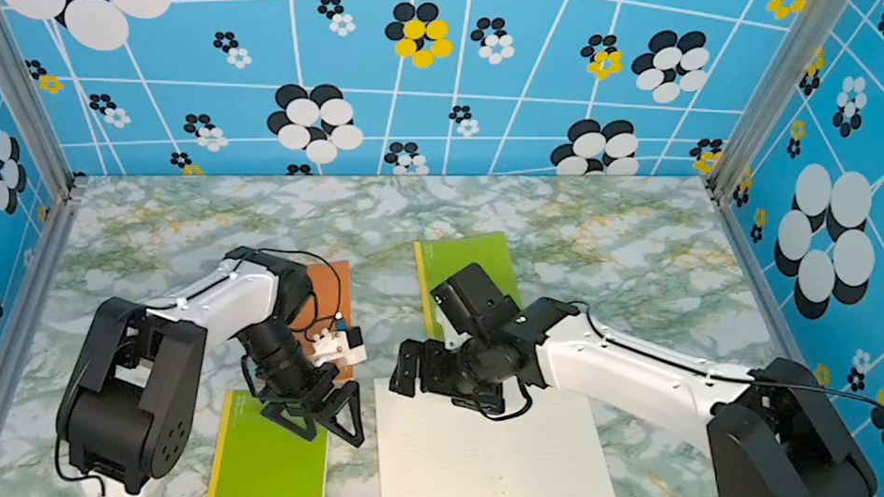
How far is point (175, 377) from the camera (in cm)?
54.0
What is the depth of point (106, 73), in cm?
109.7
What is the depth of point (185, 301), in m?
0.597
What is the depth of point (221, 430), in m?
0.937
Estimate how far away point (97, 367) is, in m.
0.554
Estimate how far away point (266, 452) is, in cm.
90.1
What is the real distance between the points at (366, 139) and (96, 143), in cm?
47.5
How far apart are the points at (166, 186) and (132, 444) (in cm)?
75.9
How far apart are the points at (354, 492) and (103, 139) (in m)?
0.736
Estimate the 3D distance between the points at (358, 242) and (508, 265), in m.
0.246
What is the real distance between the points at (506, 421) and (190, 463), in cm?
42.5
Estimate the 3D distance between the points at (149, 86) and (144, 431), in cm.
72.9
